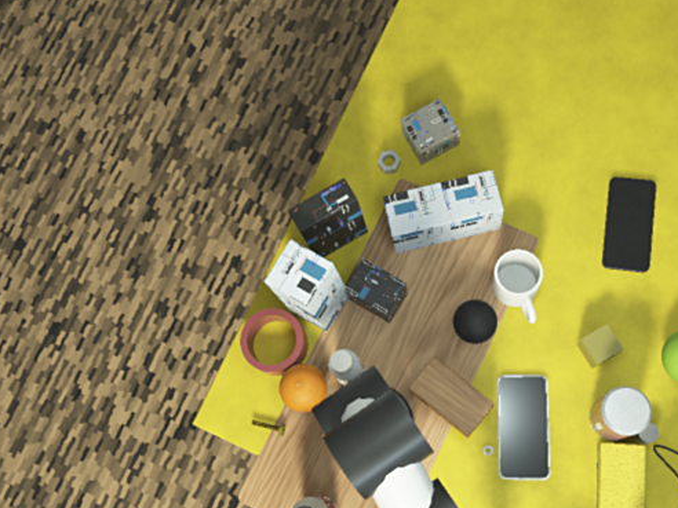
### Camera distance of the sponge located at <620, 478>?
1.22 m.

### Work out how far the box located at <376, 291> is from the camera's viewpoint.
The depth is 1.30 m.

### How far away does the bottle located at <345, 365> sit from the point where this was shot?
The camera is 1.23 m from the bottle located at <345, 365>.

